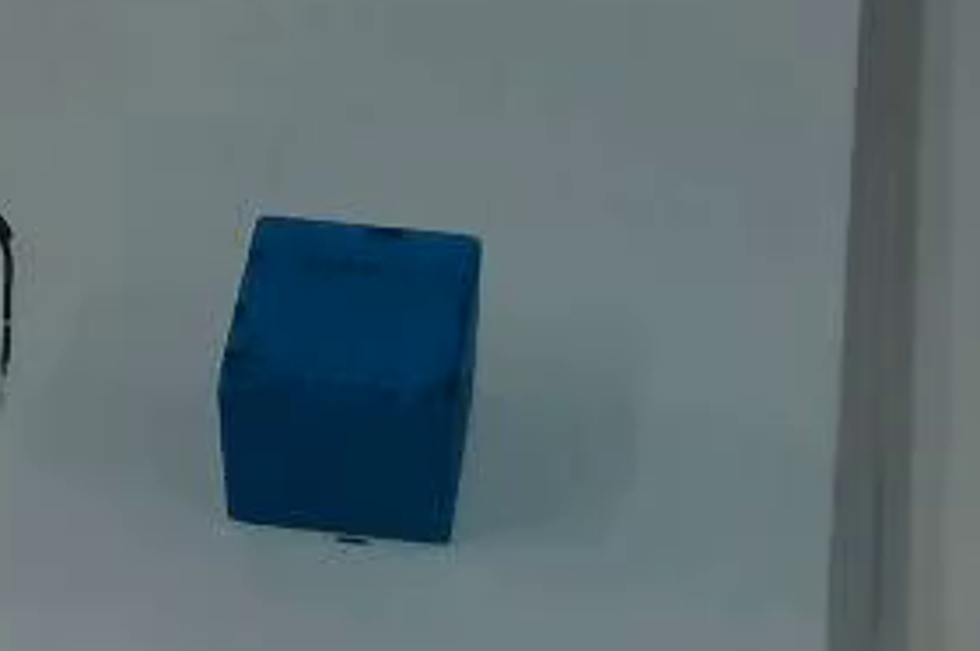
width of the blue cube? (in centimetres)
approx. 5.1 cm
